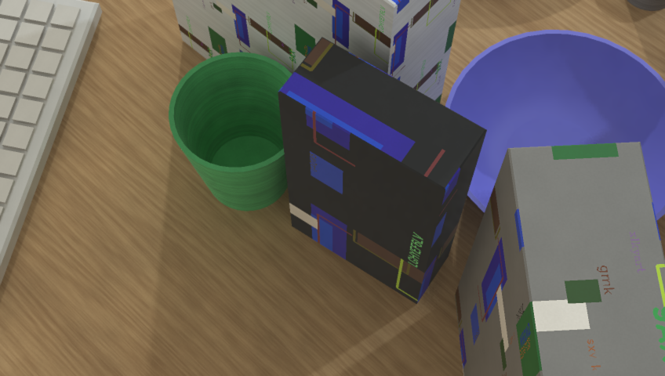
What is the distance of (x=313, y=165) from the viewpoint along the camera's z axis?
50.8cm

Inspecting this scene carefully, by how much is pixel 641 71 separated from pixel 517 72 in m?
0.078

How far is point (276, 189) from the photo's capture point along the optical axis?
1.956 ft

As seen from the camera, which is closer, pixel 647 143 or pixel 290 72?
pixel 290 72

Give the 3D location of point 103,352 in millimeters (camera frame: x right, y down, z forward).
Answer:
(-137, 99, 578)

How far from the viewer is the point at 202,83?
1.889 feet

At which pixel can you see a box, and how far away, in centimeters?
[375,167], 46.2 centimeters

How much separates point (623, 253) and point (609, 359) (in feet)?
0.147

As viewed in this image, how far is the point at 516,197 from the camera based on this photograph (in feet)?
1.317

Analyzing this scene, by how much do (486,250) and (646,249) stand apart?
98 mm

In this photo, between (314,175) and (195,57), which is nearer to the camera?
(314,175)

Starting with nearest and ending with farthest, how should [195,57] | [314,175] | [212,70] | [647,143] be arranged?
[314,175]
[212,70]
[647,143]
[195,57]

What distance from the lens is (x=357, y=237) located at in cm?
55.6

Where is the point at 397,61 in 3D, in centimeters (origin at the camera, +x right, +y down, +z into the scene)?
(3.3, -6.4, 48.9)

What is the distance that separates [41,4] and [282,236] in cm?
23.6

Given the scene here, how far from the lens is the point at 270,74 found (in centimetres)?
57.5

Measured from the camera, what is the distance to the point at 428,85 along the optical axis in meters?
0.561

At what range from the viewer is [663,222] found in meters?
0.613
